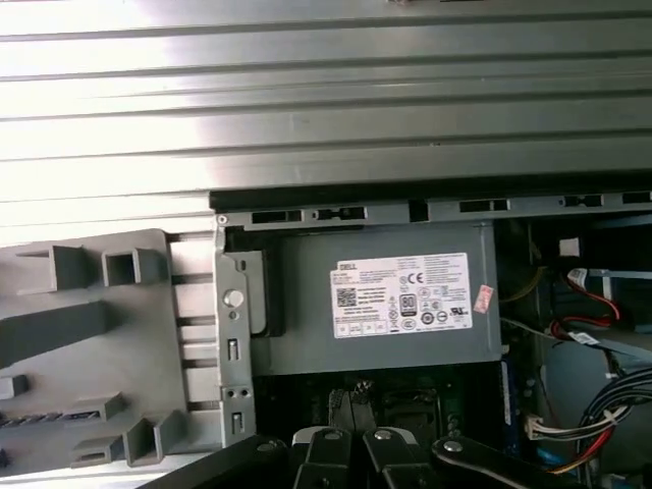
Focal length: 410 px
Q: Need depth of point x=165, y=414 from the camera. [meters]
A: 0.366
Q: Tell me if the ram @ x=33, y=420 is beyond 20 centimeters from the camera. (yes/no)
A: Yes.
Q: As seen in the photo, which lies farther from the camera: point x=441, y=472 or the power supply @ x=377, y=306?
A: power supply @ x=377, y=306
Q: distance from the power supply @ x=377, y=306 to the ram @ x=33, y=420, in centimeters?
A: 33.7
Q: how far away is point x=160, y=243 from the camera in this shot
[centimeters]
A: 37.4
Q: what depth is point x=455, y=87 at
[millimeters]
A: 388
